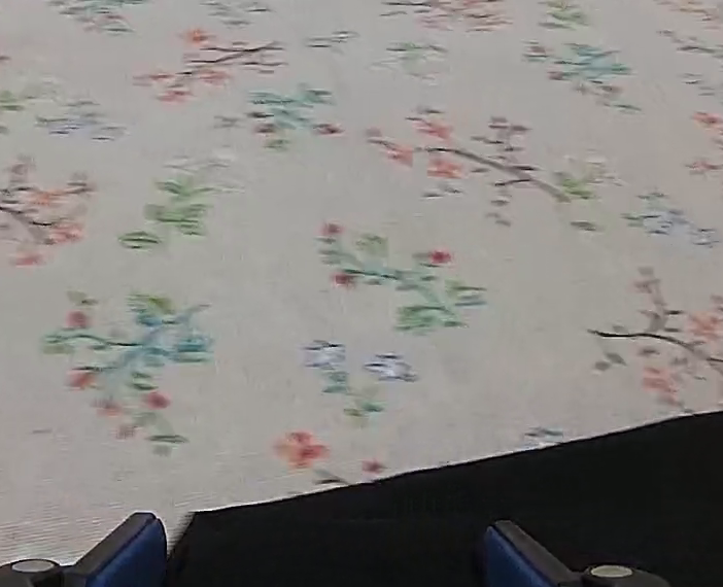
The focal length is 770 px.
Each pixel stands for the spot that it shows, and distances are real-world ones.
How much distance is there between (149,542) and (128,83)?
17.7 centimetres

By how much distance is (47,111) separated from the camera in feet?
0.785

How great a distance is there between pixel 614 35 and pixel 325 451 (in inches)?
8.68

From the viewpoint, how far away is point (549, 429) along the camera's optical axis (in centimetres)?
17.1

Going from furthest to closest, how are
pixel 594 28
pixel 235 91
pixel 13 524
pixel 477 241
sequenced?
pixel 594 28, pixel 235 91, pixel 477 241, pixel 13 524

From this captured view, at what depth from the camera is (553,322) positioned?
190 mm

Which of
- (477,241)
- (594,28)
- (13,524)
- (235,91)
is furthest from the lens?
(594,28)

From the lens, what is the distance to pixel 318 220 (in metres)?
0.210

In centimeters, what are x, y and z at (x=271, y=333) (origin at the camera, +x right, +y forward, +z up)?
(-2.2, 18.5, -1.0)

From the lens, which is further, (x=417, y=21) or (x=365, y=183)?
(x=417, y=21)

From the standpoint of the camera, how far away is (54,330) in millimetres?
182

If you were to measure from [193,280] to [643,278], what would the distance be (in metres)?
0.122

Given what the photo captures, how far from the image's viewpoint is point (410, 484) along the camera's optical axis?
0.154 meters

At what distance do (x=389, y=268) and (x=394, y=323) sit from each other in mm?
19

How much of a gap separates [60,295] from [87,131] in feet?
0.227

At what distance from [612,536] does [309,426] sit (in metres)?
0.071

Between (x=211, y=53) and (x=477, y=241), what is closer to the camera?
(x=477, y=241)

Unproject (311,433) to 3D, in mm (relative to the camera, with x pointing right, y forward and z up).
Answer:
(-11, 169, -31)

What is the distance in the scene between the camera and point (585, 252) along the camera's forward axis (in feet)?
0.679

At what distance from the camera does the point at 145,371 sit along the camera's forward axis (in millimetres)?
176

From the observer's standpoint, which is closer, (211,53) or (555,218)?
(555,218)

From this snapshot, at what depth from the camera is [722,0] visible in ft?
1.093

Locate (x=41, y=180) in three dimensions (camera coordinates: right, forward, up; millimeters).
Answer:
(-97, 217, 36)
